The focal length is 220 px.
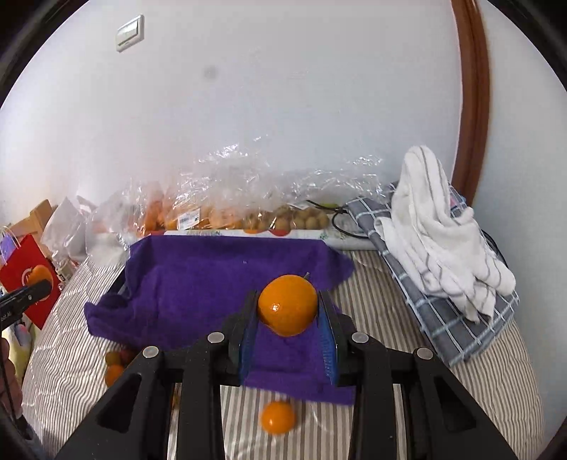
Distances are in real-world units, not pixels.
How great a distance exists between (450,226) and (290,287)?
23.0 cm

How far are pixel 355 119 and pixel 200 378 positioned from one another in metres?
0.465

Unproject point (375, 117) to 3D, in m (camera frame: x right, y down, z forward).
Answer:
(0.180, -0.254, 0.372)

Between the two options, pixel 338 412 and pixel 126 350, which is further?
pixel 126 350

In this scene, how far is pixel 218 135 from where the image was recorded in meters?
0.406

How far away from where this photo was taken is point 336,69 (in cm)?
31.9

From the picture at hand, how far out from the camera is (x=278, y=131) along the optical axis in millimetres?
403

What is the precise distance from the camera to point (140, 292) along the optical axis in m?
0.291

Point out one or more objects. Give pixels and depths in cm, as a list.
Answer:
- smaller orange [287,304]: 10.1 cm
- purple towel [212,289]: 29.8 cm

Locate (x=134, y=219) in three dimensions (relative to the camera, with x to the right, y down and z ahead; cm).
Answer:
(-33.2, -4.6, 38.8)

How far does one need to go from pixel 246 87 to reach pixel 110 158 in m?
0.423

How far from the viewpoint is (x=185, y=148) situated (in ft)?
1.375

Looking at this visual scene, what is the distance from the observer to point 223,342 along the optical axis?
2.84 inches

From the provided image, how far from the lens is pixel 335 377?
0.063 meters

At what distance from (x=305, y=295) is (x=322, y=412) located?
0.158 metres

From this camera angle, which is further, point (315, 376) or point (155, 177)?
point (155, 177)

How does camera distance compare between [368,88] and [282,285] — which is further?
[368,88]

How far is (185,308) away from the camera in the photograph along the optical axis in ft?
0.888
